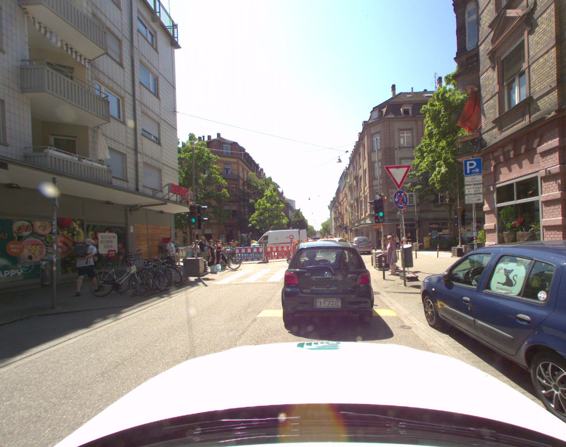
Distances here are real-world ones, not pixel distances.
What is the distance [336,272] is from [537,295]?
2669mm

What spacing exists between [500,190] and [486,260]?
875cm

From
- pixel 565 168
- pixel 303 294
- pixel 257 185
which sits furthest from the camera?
pixel 257 185

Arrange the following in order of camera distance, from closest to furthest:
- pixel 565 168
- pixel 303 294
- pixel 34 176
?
1. pixel 303 294
2. pixel 565 168
3. pixel 34 176

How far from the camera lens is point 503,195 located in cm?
935

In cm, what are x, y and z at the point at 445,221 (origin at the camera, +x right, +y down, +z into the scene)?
(1964, -20, 3051)

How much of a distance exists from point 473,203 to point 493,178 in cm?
388

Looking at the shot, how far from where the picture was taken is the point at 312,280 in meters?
4.47

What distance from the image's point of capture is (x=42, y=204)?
1070 cm

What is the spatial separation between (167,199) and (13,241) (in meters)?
8.46

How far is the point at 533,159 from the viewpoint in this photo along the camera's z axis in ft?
24.1

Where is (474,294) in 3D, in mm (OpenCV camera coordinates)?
(2334, 850, 2990)

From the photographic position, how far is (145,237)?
53.2 ft

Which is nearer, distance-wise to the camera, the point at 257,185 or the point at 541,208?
the point at 541,208

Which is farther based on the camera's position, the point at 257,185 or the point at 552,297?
the point at 257,185

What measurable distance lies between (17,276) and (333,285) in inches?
422

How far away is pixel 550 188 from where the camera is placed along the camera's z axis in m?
6.82

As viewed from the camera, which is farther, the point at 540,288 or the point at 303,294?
the point at 303,294

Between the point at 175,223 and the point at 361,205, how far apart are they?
29495 millimetres

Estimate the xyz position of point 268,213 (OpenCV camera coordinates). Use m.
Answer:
(-1.94, -1.41, 41.30)

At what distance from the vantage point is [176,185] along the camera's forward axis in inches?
751

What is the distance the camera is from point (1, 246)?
940 cm

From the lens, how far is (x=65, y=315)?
6.73m
